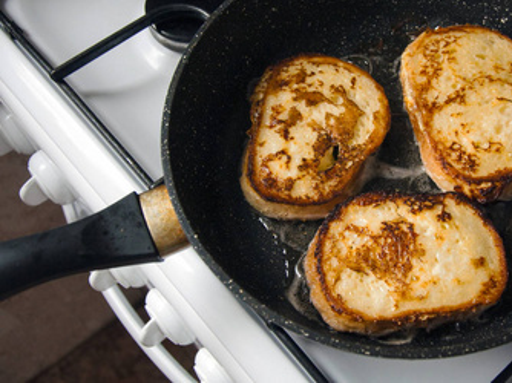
What is the length of the golden brown toast at (403, 262) at its widest or tallest, whichever is longer? Use m. Leave out the unit.
=> 0.115
Quick one: depth of the golden brown toast at (403, 262)? Use m. Leave out the unit.
=> 0.641
camera to the pan rim distance pls
Use m. Leave out the unit.
=> 0.588
